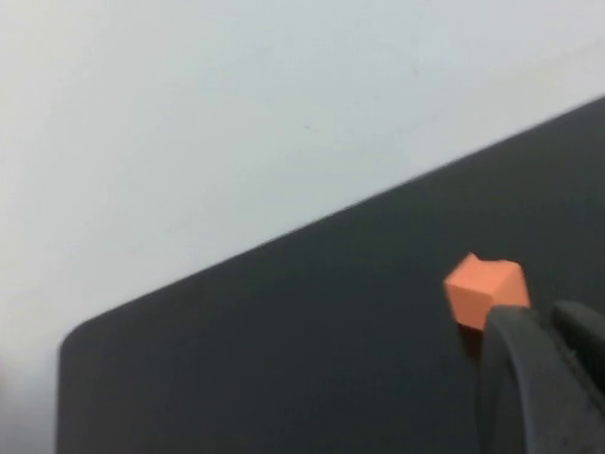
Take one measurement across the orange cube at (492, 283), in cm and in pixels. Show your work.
Real span ≈ 5.8 cm
Edges: (450, 305), (521, 268)
Span in the image = √((521 - 450)² + (305 - 268)²) = 80 px
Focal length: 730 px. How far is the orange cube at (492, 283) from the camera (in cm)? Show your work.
Distance from the camera = focal length × real span / span in the image = 730 × 5.8 / 80 = 52.9 cm
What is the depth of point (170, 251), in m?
0.772
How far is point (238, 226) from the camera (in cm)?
78.0
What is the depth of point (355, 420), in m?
0.506
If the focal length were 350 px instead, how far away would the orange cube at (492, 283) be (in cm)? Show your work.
Distance from the camera = focal length × real span / span in the image = 350 × 5.8 / 80 = 25.4 cm
